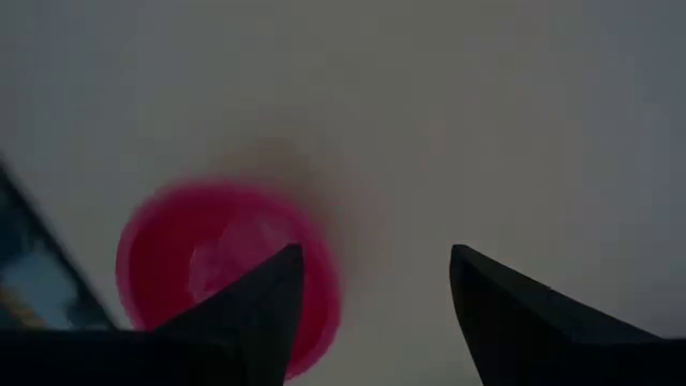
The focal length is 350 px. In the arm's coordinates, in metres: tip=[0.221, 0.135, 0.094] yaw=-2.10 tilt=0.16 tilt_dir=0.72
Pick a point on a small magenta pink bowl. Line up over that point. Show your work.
Small magenta pink bowl: at (214, 263)
Going straight down, the gripper lands at: (389, 171)
Error right in the picture ≈ -0.115 m
Error up in the picture ≈ -0.066 m
Picture right, in the arm's axes = (cos(yaw), sin(yaw)) = (cos(-2.10), sin(-2.10)) = (-0.505, -0.863)
Picture up, in the arm's axes = (-sin(yaw), cos(yaw)) = (0.863, -0.505)
Move = error right × picture right + error up × picture up = -0.115 × (-0.505, -0.863) + (-0.066) × (0.863, -0.505) = (0.001, 0.133) m
Target = tip + move = (0.221, 0.135) + (0.001, 0.133) = (0.222, 0.268) m
Distance to move = √(0.001² + 0.133²) = 0.133 m
Lined up already (within 0.02 m)? 0.133 ≥ 0.02, so no
